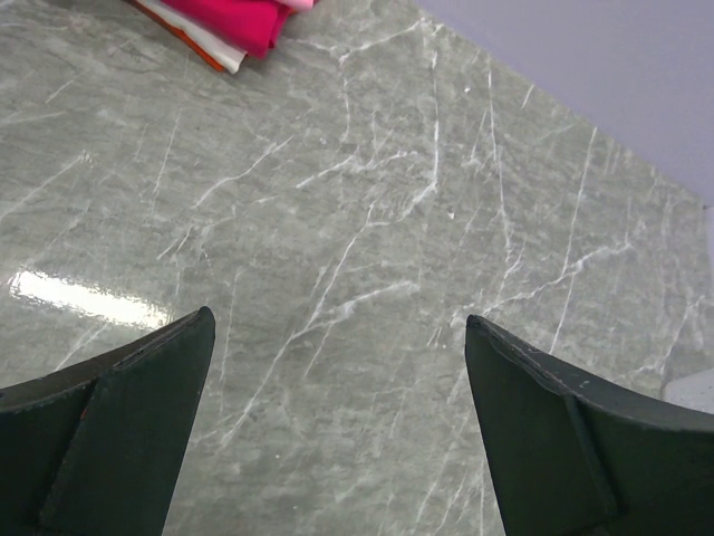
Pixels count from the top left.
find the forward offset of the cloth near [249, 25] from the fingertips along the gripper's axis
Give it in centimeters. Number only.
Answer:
32.5
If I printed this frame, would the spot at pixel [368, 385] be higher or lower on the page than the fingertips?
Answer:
lower
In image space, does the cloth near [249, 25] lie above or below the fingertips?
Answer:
above
